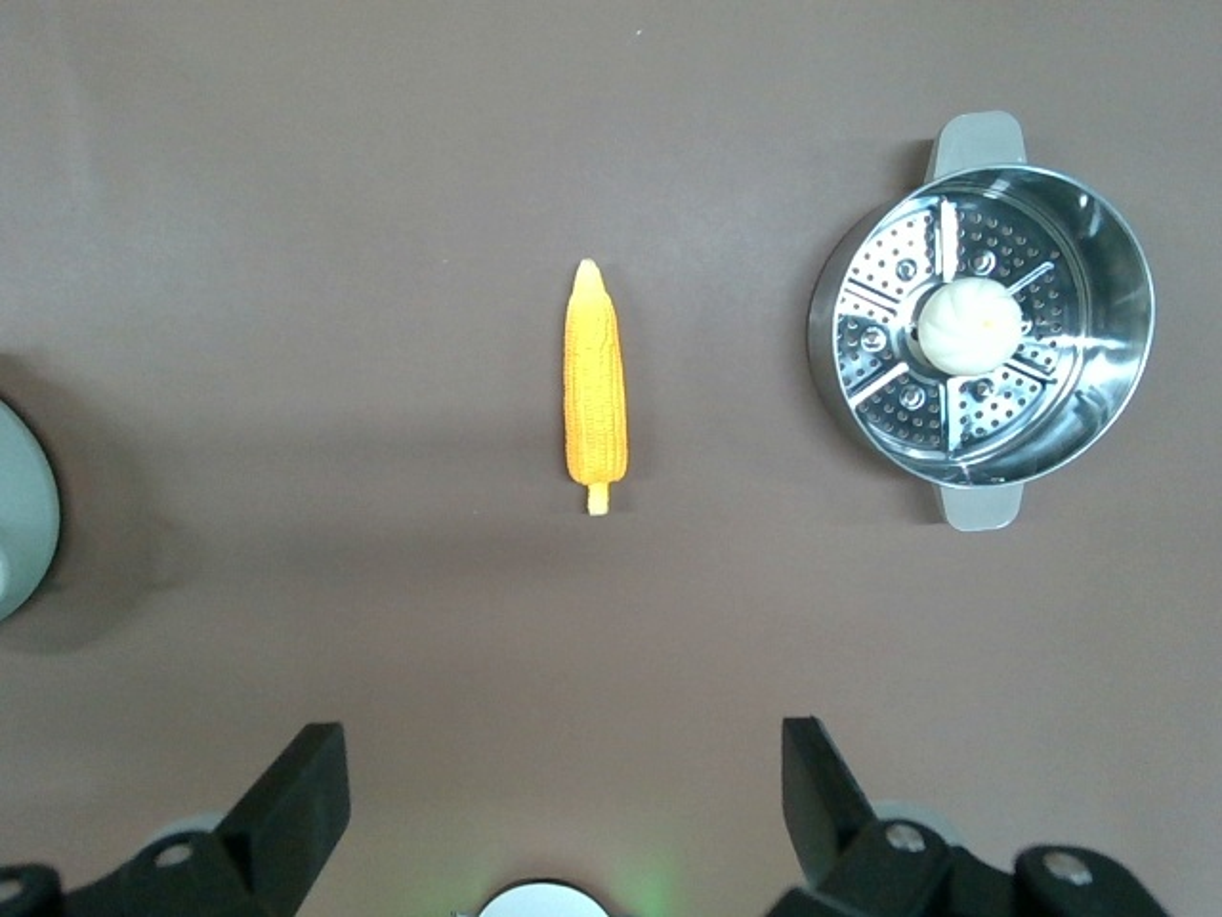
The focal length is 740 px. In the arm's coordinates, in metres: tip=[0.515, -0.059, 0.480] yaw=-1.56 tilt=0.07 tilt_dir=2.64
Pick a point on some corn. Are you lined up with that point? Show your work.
Corn: pixel (596, 411)
Going straight down, the gripper lands at: (615, 439)
Offset right in the picture ~ -0.015 m
Offset up in the picture ~ 0.023 m
Picture right, in the arm's axes = (cos(yaw), sin(yaw)) = (cos(-1.56), sin(-1.56)) = (0.011, -1.000)
Picture up, in the arm's axes = (-sin(yaw), cos(yaw)) = (1.000, 0.011)
Move = offset right * picture right + offset up * picture up = -0.015 * (0.011, -1.000) + 0.023 * (1.000, 0.011) = (0.023, 0.015) m
Target = tip + move = (0.515, -0.059) + (0.023, 0.015) = (0.538, -0.044) m
Length of the move = sqrt(0.023**2 + 0.015**2) = 0.027 m
Lined up (within 0.02 m)? 0.027 >= 0.02, so no
